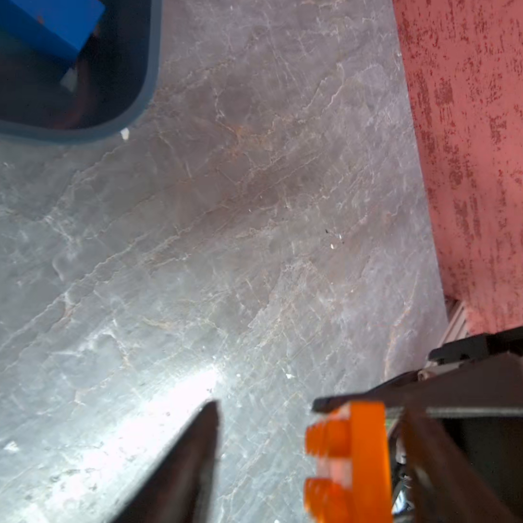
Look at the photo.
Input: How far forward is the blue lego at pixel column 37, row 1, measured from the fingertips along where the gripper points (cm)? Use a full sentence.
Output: The along-axis distance from the fingertips to the blue lego at pixel column 37, row 1 works out to 13.6 centimetres.
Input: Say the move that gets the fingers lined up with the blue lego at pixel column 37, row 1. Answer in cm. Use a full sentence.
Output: Centering the claw on the blue lego at pixel column 37, row 1 means moving it 13.6 centimetres to the left and 11.2 centimetres up.
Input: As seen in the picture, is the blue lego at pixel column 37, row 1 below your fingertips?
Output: No.
